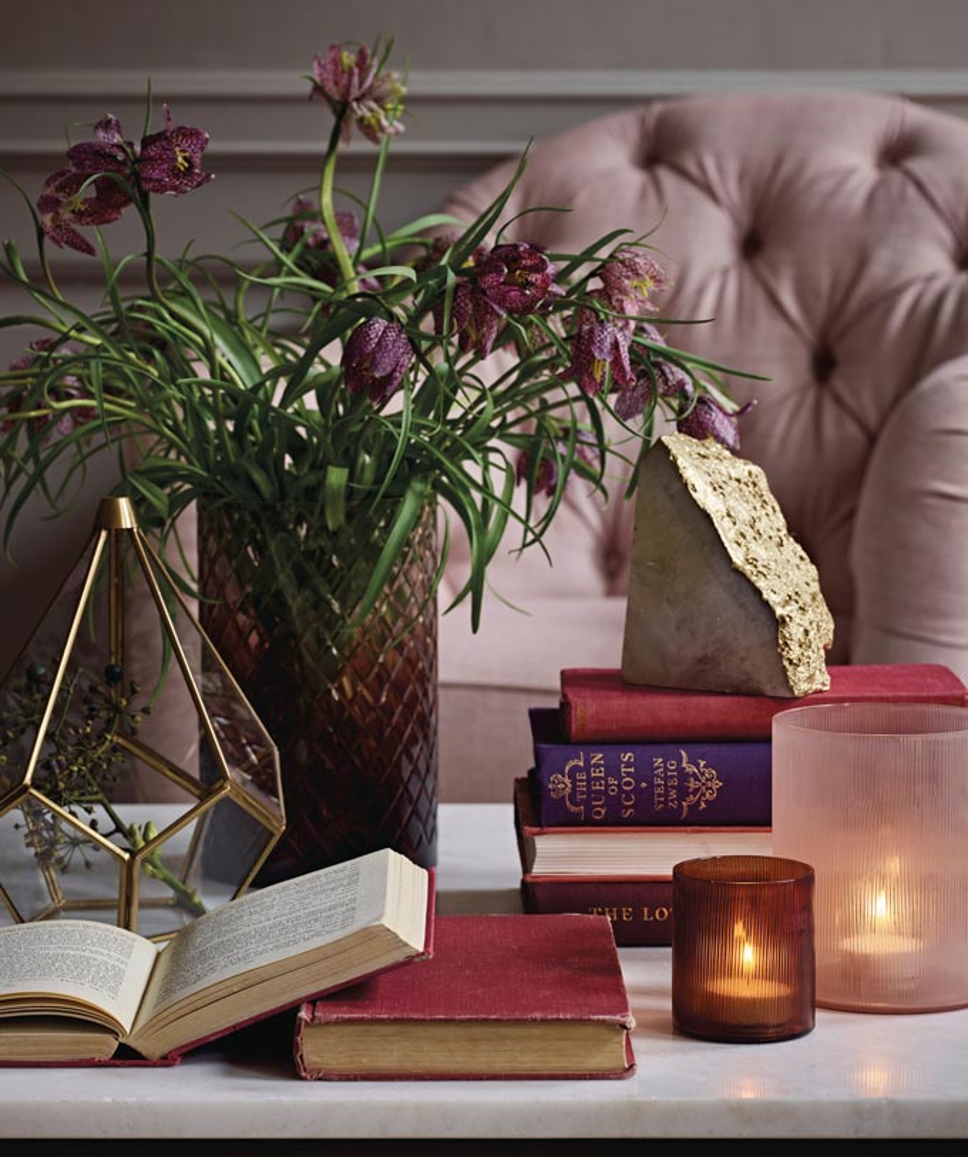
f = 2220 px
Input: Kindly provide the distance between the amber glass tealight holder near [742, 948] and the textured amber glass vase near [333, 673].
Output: 29.3 cm.
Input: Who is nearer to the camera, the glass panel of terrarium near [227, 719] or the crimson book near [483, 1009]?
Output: The crimson book.
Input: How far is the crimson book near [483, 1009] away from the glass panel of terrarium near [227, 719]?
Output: 24.3 cm.
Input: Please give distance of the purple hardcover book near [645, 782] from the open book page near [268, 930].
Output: 21.6 cm.
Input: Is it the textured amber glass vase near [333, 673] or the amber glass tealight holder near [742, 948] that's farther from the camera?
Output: The textured amber glass vase.
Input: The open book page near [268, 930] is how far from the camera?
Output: 94.8 cm.
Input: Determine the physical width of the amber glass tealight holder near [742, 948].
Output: 5.9 cm.
